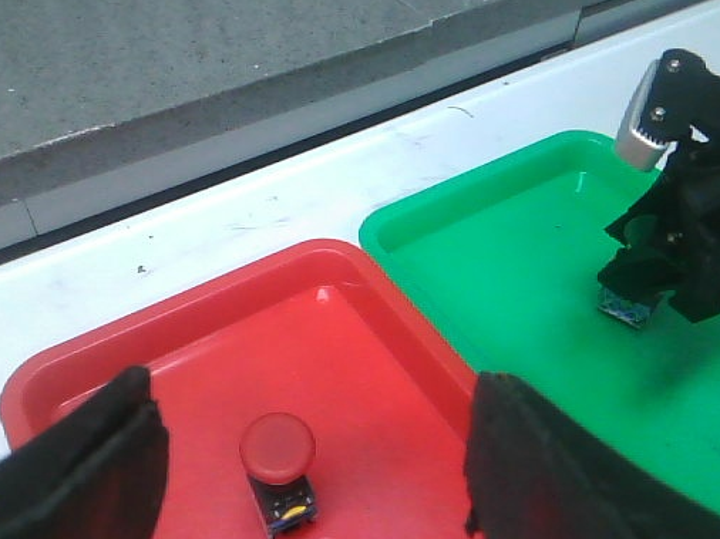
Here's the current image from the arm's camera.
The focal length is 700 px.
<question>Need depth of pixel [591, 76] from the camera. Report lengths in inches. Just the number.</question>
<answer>29.5</answer>
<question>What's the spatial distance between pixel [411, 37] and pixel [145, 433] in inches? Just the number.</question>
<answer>22.5</answer>
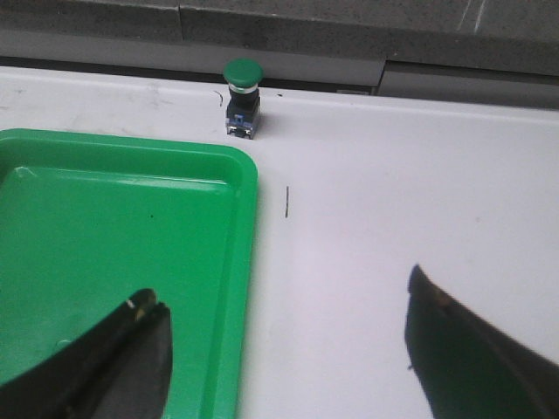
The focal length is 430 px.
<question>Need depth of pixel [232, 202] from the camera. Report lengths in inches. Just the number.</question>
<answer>16.1</answer>
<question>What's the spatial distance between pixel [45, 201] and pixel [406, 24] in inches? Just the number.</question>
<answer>15.5</answer>
